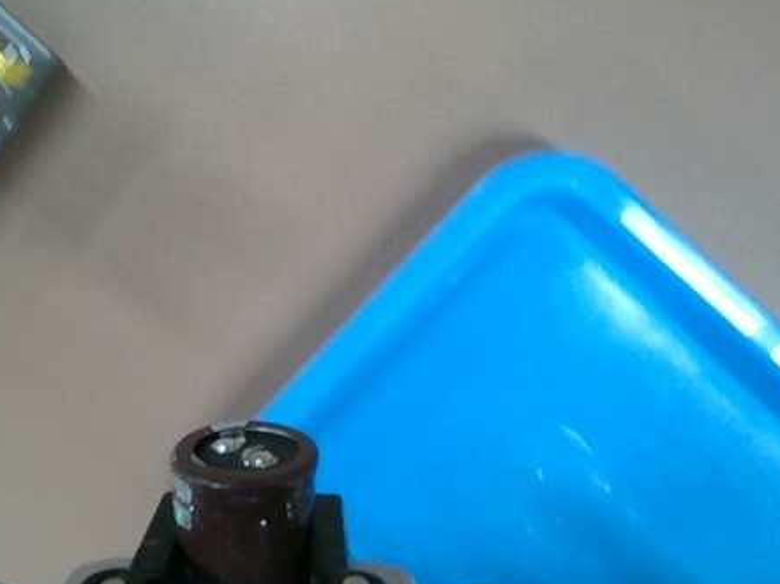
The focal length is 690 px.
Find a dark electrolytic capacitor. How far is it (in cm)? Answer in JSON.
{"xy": [242, 475], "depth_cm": 12.9}
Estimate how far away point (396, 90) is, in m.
0.296
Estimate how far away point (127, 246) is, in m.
0.334
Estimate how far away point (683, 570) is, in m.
0.316
